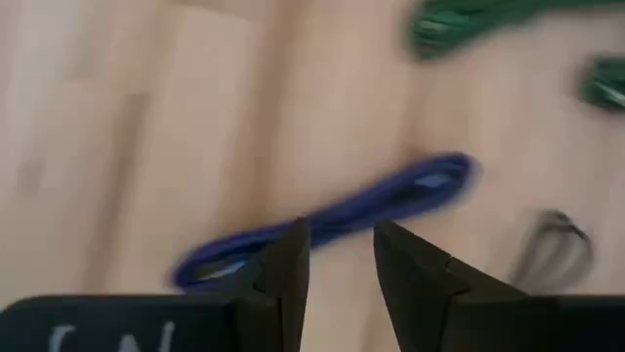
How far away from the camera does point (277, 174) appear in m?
0.171

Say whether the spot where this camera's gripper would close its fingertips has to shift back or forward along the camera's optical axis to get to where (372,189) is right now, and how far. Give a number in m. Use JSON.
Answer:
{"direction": "forward", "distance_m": 0.060}

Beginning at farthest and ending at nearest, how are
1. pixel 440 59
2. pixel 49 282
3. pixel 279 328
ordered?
pixel 440 59
pixel 49 282
pixel 279 328

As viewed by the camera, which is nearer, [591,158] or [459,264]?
[459,264]

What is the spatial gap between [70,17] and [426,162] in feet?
0.649

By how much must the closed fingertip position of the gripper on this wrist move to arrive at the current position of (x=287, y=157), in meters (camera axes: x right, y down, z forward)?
(-0.025, -0.030, 0.062)

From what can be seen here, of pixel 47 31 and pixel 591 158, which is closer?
pixel 47 31

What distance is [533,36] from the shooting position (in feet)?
0.634

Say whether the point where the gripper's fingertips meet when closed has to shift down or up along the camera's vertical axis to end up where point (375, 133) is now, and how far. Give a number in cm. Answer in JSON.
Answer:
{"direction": "up", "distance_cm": 4.5}

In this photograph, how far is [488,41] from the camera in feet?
0.619

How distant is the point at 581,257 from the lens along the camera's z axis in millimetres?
198

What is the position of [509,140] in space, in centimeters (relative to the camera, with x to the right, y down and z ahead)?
(11.8, -2.3, 19.1)

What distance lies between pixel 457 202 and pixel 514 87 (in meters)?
0.079

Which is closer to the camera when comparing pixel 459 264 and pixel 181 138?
pixel 459 264

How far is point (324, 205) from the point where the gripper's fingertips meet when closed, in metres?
0.065

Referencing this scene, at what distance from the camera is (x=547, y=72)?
19.4 cm

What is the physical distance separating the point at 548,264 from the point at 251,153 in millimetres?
192

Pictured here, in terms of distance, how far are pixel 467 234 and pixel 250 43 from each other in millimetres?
164

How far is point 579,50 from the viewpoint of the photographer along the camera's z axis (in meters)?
0.198

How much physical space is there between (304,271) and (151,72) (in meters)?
0.135

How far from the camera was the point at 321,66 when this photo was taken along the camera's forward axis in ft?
0.572

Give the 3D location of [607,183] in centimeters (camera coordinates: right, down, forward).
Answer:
(18.8, 0.3, 20.1)

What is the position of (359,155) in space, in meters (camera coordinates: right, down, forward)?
(0.025, -0.013, 0.177)

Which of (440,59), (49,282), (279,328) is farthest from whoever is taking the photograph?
(440,59)

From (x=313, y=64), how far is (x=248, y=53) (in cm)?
3.6

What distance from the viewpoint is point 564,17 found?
19.6 cm

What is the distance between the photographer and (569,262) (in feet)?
0.645
